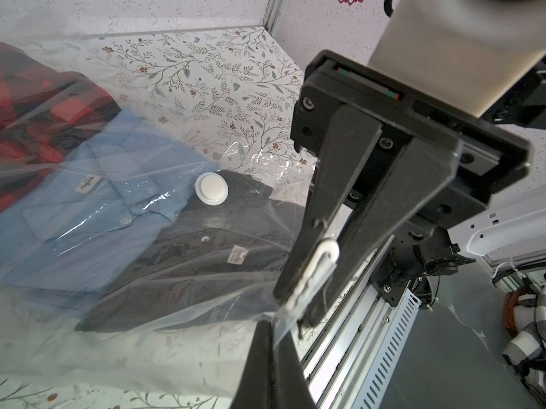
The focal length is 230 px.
1. Which is closer to the camera if you compare the surface at (396, 310) and the surface at (297, 303)?
the surface at (297, 303)
2. Which is closer to the camera if you compare the surface at (121, 37) and the surface at (102, 365)?
the surface at (102, 365)
3. Which is closer to the camera if you compare the surface at (129, 24) and the surface at (43, 393)?
the surface at (43, 393)
4. What's the distance to the surface at (439, 126) from the camera position?
0.091 meters
5. Calculate the distance from the surface at (297, 303) to the surface at (396, 310).
0.461 meters
